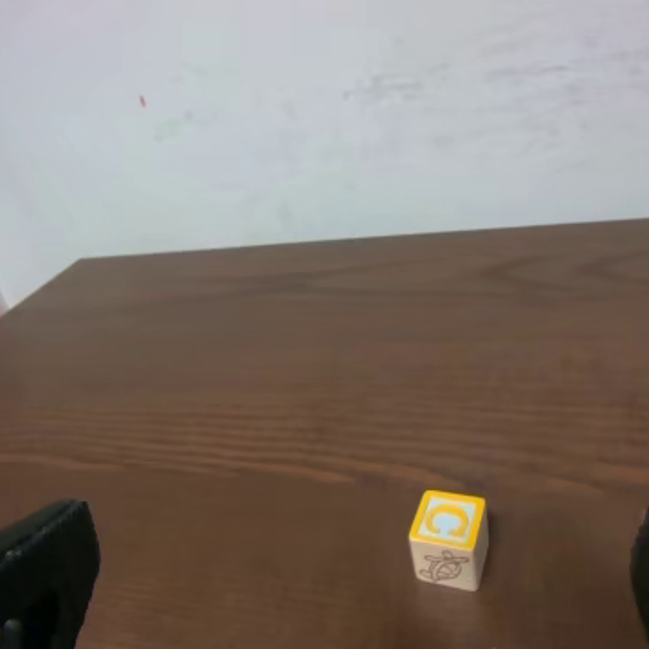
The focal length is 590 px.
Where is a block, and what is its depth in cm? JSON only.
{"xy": [449, 525], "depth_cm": 26.2}
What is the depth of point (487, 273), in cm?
52.6
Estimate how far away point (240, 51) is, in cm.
59.6
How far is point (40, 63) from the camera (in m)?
0.65
